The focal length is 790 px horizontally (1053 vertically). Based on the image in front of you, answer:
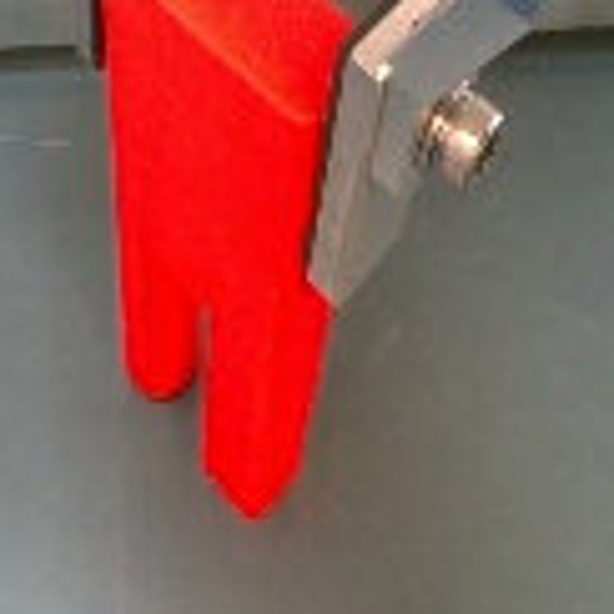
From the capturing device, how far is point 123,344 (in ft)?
0.706

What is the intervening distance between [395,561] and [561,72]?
15.6 centimetres

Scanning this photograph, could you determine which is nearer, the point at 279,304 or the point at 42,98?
the point at 279,304

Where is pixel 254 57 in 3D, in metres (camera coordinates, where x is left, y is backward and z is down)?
(0.008, -0.124, -0.029)

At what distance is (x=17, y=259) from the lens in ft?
0.738

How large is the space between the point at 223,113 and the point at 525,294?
134 millimetres

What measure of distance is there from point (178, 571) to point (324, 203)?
0.301 ft

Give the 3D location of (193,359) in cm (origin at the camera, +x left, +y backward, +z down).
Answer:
(3.0, -20.6, 1.0)

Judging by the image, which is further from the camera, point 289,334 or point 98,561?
point 98,561

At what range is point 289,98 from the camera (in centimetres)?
12.1

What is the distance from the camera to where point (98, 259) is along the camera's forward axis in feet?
0.748

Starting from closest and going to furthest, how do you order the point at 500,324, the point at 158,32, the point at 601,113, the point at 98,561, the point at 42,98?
the point at 158,32
the point at 98,561
the point at 500,324
the point at 42,98
the point at 601,113

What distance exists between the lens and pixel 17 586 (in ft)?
0.590

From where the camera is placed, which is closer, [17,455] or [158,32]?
[158,32]

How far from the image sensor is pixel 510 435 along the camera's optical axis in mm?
216

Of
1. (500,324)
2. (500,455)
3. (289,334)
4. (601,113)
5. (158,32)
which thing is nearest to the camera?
(158,32)

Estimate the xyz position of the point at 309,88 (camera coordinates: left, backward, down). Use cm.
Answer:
(0.0, -12.2, -2.5)

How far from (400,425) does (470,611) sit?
0.039 m

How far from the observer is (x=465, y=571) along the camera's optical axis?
0.196 m

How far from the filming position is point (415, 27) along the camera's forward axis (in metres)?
0.109

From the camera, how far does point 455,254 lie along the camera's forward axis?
0.244 m

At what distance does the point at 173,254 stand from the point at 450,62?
0.074 metres
